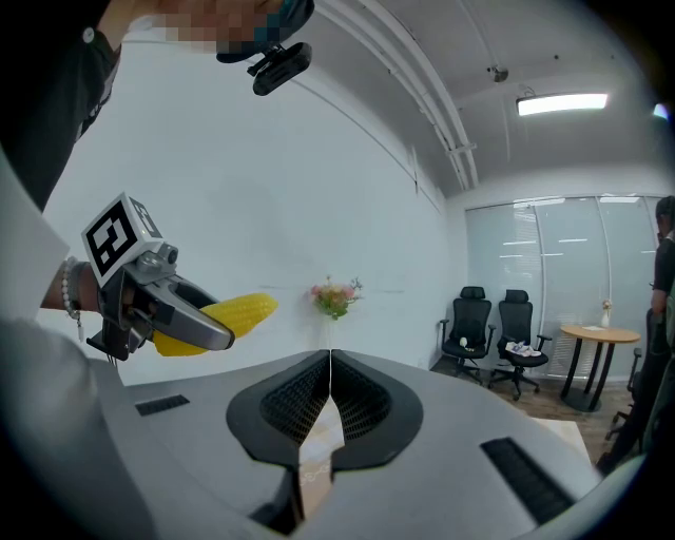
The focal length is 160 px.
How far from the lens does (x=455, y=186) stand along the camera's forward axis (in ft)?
6.56

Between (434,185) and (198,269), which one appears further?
(434,185)

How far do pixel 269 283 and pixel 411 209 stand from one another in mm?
1251

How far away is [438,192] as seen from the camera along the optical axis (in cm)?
184.7

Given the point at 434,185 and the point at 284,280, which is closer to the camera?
the point at 284,280

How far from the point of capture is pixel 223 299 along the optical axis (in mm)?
427

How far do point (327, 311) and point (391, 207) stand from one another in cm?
83.6

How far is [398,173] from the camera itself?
1.11 metres

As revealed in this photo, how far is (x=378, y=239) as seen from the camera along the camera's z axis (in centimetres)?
90.3

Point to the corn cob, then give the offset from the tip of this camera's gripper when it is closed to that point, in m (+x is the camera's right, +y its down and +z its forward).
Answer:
[246, 314], offset (-0.089, -0.006, 0.048)

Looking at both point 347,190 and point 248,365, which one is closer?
point 248,365

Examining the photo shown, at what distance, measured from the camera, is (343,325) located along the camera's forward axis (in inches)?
28.72

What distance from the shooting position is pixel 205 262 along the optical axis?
0.39m

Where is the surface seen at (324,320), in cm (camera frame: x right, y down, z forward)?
(-4.6, 19.8, 61.8)

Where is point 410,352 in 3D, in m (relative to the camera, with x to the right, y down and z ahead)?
(0.643, 0.708, 1.210)

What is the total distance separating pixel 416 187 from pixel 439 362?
2.23m

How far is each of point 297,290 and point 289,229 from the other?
9.11 inches

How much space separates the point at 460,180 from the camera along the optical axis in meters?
1.73
